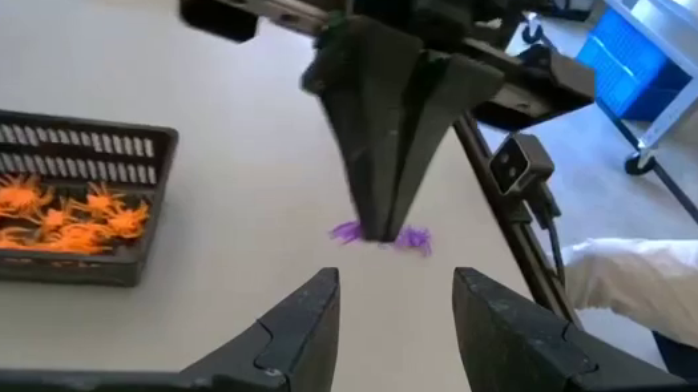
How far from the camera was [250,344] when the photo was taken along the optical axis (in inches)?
2.57

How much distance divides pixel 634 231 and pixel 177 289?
1.83m

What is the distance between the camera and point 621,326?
1242 millimetres

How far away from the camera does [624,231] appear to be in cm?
163.4

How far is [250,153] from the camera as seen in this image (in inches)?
14.70

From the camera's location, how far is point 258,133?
393 mm

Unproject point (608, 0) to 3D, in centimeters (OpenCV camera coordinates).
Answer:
(139.7, -105.3, 236.2)

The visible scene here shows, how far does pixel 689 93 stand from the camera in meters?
1.67

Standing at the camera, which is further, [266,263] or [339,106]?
[266,263]

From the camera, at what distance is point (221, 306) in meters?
0.27

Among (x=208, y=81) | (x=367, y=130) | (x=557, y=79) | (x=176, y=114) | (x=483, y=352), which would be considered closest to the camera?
(x=483, y=352)

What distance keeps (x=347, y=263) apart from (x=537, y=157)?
18.5 centimetres

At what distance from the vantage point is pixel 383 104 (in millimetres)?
162

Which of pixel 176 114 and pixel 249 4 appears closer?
pixel 249 4

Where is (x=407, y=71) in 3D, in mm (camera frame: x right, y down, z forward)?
(22, -47, 163)

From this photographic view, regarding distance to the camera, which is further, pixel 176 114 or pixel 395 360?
pixel 176 114

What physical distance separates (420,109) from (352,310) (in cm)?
17.1

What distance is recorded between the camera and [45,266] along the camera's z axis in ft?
0.77

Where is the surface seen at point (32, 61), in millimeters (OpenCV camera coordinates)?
(-290, -123, 391)

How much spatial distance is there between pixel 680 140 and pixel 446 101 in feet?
8.51

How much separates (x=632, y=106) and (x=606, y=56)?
35.1 cm

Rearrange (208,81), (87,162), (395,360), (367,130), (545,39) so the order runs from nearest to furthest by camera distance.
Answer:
1. (367,130)
2. (395,360)
3. (87,162)
4. (208,81)
5. (545,39)

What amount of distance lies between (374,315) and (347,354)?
35 mm
